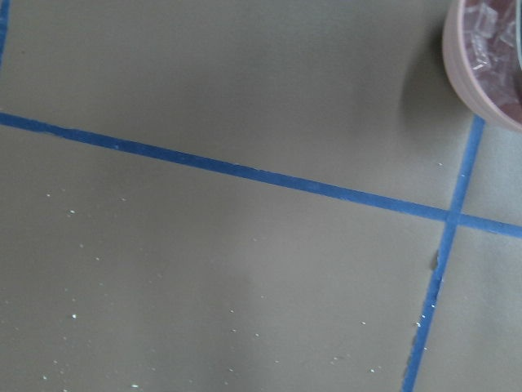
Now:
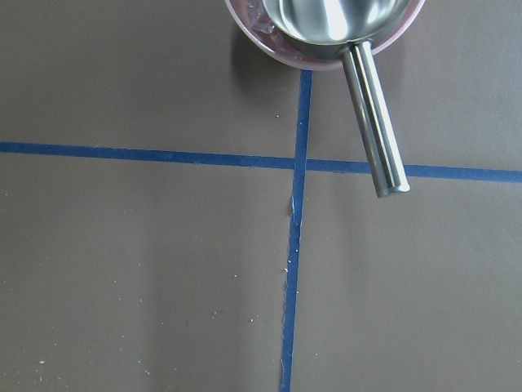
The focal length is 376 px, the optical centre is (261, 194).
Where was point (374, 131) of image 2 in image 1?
out of view
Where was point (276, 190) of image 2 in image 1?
[422, 241]
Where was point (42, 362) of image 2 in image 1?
[134, 386]
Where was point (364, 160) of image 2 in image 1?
[520, 224]
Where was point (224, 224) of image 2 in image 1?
[362, 268]
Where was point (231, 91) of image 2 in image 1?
[395, 127]
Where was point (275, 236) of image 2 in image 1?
[413, 288]
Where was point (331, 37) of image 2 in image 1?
out of view
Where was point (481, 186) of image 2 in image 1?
out of view
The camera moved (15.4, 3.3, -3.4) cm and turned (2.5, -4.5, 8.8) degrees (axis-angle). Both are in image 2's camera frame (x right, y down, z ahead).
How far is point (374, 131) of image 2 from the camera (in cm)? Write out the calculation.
Match in image 1: out of view, so can't triangulate
Estimated depth ≈ 22.5 cm
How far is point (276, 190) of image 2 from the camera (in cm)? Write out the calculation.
Match in image 1: (422, 241)
Lens distortion: small
Without the rotation = (422, 241) rotated by (-2.5, 4.5, -8.8) degrees = (466, 231)
Parallax in x = 466 - 276 = 190 px
Pixels from centre = 466 - 261 = 205 px
Depth = (focal length · move right - pixels from centre · move ahead) / parallax = (376 · 15.4 - 205 · (-3.4)) / 190 = (5790.4 - (-697)) / 190 = 6487.4 / 190 = 34.1 cm
